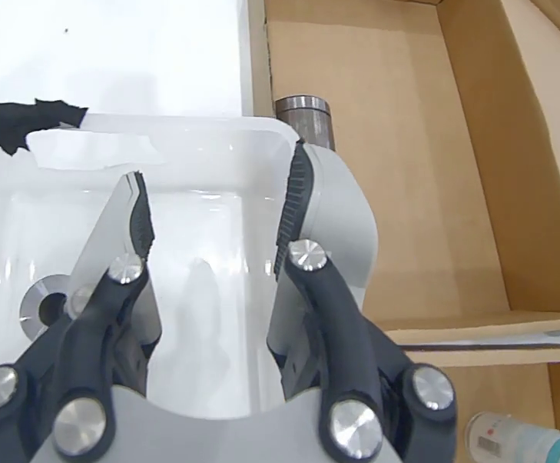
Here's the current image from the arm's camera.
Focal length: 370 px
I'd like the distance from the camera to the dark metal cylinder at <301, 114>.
Maybe 24.9 cm.
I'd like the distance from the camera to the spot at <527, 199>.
Maybe 30.1 cm.
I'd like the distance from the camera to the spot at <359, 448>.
Maybe 6.1 cm.
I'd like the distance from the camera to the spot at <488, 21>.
Maybe 31.5 cm.
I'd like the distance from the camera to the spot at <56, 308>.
Maybe 19.8 cm.
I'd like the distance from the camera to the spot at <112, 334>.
Maybe 7.5 cm.
